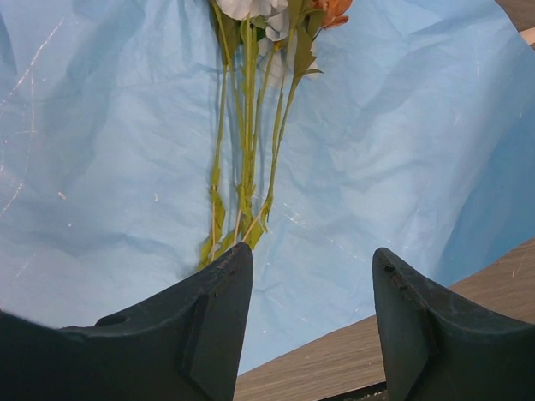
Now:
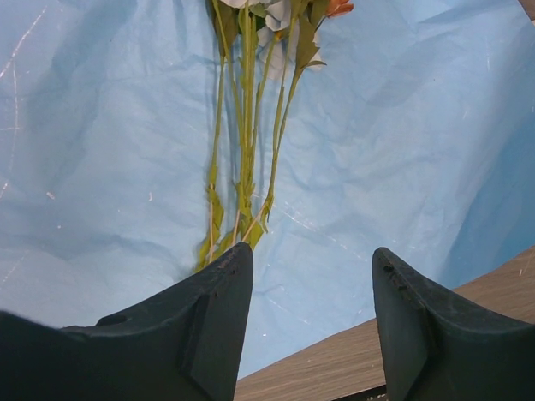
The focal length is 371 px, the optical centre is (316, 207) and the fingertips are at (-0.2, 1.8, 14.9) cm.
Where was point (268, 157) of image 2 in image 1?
[268, 160]
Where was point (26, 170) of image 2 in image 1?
[39, 171]
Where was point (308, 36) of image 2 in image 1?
[306, 46]
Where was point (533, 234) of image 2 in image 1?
[521, 233]
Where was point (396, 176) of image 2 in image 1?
[391, 179]
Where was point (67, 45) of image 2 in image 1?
[80, 55]
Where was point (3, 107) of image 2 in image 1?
[21, 112]
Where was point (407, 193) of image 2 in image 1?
[401, 195]
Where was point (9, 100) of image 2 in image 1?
[27, 105]
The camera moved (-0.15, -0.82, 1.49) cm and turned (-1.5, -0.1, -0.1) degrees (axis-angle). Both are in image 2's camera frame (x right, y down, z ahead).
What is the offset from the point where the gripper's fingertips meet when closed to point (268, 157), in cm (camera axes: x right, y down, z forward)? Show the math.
Same point in image 1: (268, 160)
Lens distortion: small
Corrected for the turn = (268, 160) rotated by (1.5, 0.1, 0.1) degrees = (269, 150)
Parallax in y = 150 − 157 = -7 px, too small to triangulate
Depth ≈ 32.9 cm
Right of the camera = (x − centre x) × depth ÷ focal length = (268 − 316) × 32.9 ÷ 371 = -4.3 cm
Down from the camera = (y − centre y) × depth ÷ focal length = (157 − 207) × 32.9 ÷ 371 = -4.4 cm
Offset = (right, down, depth) − fingertips = (-4.3, -4.4, 32.9) − (-0.2, 1.8, 14.9) = (-4.1, -6.2, 18.0) cm
Between the fingers? no
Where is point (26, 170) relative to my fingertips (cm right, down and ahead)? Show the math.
Same point in image 1: (39, 171)
Lens distortion: small, but the parallax is too slight for a reliable depth
Depth ≈ 25.0 cm
Right of the camera ≈ -19.9 cm
Down from the camera ≈ -2.5 cm
Offset = (right, down, depth) − fingertips = (-19.9, -2.5, 25.0) − (-0.2, 1.8, 14.9) = (-19.7, -4.3, 10.1) cm
Between the fingers? no
